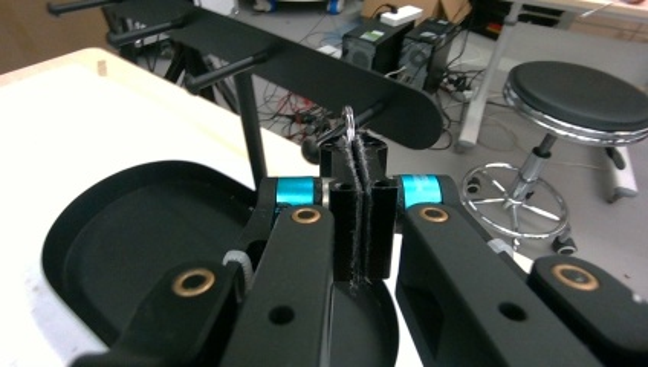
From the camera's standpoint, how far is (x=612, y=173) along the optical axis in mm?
1247

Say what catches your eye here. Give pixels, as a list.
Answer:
- thin metal ring (349, 123)
- matte crossbar (306, 72)

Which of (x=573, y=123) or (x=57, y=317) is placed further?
(x=573, y=123)

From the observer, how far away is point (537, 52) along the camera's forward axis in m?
1.41

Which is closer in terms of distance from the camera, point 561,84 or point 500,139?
point 561,84

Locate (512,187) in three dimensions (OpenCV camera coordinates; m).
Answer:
(0.589, 0.013, 1.029)

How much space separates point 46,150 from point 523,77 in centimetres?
92.6

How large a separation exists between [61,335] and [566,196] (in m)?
1.47

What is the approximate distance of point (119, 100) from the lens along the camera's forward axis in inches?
18.10

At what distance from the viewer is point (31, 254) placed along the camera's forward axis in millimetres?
283

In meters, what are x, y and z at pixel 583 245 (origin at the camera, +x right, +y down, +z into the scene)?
(0.838, 0.201, 1.064)

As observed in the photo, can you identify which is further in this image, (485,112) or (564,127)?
(485,112)

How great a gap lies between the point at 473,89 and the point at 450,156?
1.852 feet

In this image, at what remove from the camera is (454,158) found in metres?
1.37

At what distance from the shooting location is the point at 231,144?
0.40 m

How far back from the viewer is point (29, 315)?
24.7 centimetres

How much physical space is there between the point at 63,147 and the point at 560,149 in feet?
5.53

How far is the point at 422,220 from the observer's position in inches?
2.88
